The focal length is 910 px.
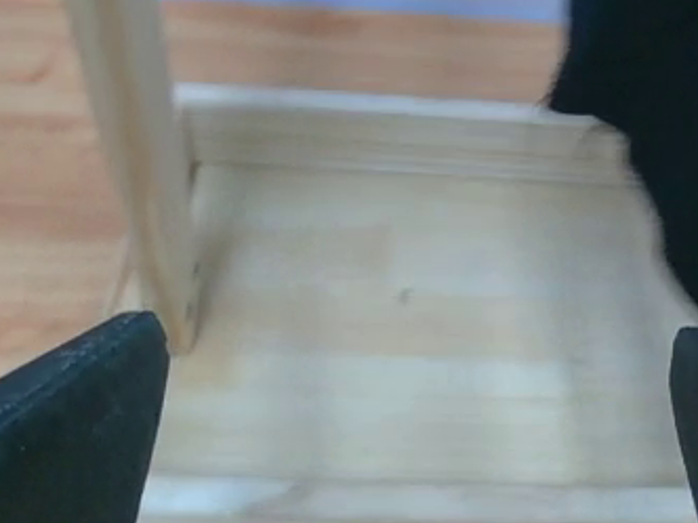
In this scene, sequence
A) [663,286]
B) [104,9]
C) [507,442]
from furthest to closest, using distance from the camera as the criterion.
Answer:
[663,286], [507,442], [104,9]

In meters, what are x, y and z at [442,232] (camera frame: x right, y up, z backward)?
(0.052, 0.016, -0.493)

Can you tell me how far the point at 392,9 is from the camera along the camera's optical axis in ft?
2.02

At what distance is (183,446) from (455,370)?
131mm

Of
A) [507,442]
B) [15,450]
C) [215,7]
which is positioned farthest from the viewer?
[215,7]

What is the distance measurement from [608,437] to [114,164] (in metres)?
0.26

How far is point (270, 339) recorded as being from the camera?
44.8 cm

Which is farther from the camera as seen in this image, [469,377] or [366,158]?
[366,158]

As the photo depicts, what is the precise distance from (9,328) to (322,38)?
0.900 ft

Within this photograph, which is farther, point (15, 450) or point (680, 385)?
point (680, 385)

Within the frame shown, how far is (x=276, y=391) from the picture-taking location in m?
0.43

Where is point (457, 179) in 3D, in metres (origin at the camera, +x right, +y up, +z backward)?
(0.062, 0.047, -0.515)

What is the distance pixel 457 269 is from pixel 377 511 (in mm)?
164

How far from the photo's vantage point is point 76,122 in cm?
53.8

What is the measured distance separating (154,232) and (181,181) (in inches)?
0.99

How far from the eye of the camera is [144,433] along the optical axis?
0.15 m

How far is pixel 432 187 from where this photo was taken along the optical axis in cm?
51.1

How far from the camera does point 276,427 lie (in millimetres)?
419

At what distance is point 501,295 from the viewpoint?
469 millimetres

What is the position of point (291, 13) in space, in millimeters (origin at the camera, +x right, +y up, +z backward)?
(-38, 168, -610)

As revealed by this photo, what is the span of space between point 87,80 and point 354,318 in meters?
0.21

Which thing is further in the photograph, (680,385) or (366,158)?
(366,158)

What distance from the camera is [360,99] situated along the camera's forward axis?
487 millimetres
